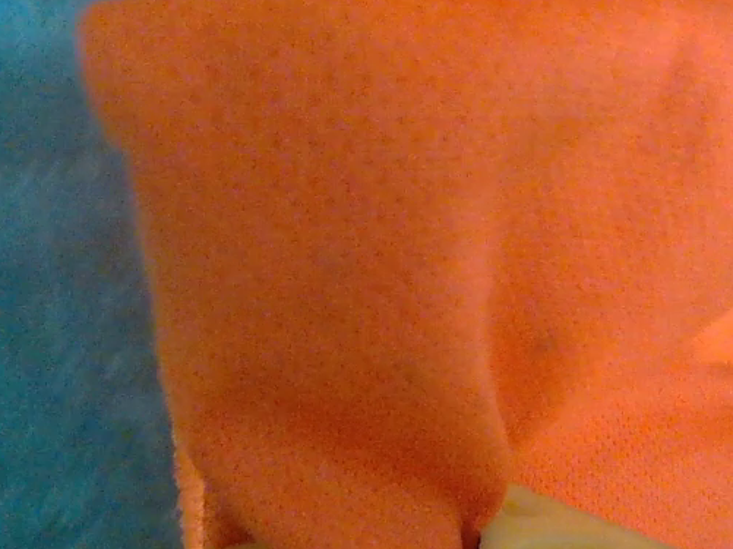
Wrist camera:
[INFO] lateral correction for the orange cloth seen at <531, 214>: right
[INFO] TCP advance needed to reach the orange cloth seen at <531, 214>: 1.0 cm
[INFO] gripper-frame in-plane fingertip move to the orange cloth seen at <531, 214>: 1.5 cm to the right, then 4.7 cm up
